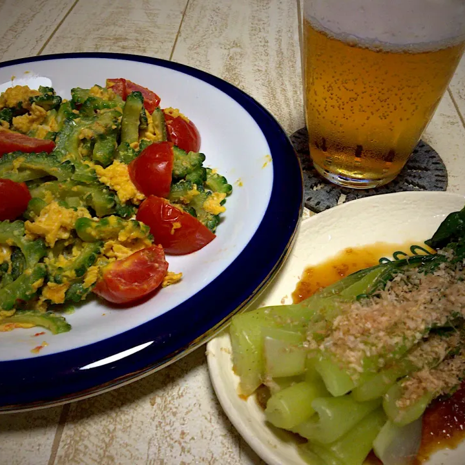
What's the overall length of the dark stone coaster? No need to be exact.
Roughly 92 mm.
